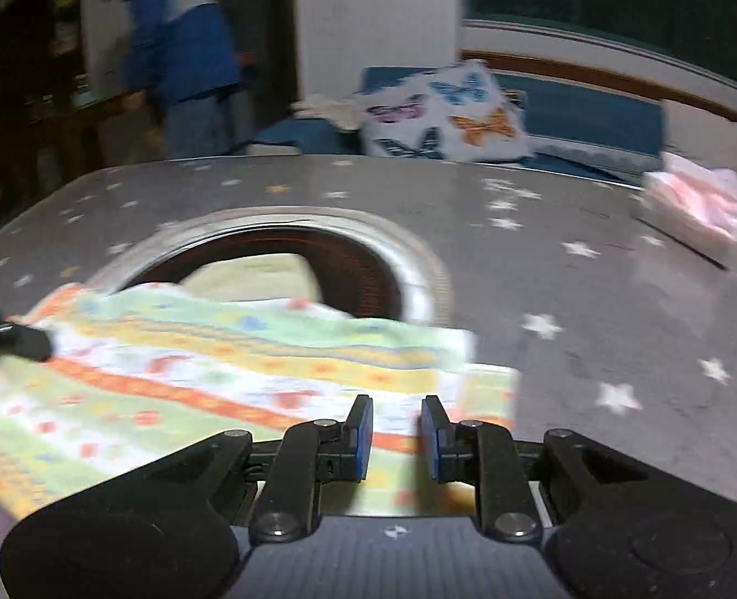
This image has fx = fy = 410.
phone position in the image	Phone not visible.
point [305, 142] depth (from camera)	1.232 m.
